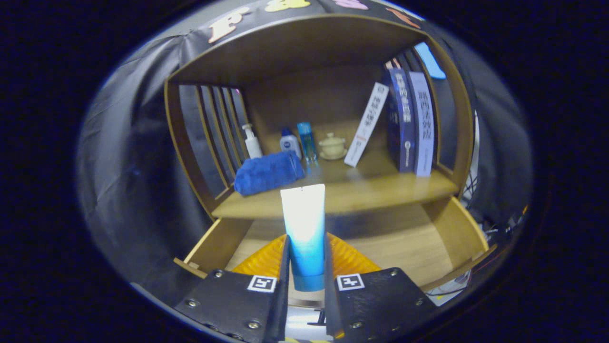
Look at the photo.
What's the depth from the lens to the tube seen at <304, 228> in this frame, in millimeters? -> Roughly 129 mm.
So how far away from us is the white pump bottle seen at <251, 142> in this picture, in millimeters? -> Approximately 473 mm.
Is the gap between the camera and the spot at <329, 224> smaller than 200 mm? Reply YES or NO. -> NO.
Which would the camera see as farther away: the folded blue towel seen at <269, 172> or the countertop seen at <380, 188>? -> The folded blue towel sits farther back.
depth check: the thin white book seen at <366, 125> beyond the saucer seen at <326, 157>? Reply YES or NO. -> NO.
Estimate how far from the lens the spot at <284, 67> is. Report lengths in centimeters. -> 35.9 cm, roughly.
